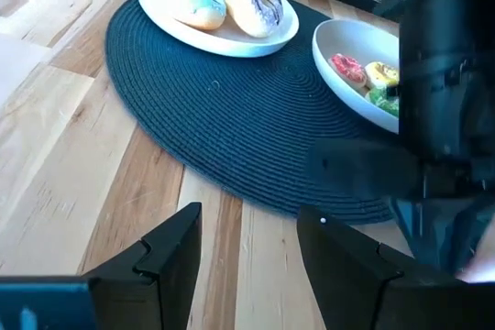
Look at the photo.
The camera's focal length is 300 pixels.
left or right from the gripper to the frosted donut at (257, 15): right
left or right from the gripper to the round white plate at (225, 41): left
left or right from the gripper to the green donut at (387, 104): right
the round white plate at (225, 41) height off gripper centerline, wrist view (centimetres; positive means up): +7
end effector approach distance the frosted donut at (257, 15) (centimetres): 27
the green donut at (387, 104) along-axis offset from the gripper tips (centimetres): 22
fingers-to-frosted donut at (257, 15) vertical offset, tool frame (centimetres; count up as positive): +10
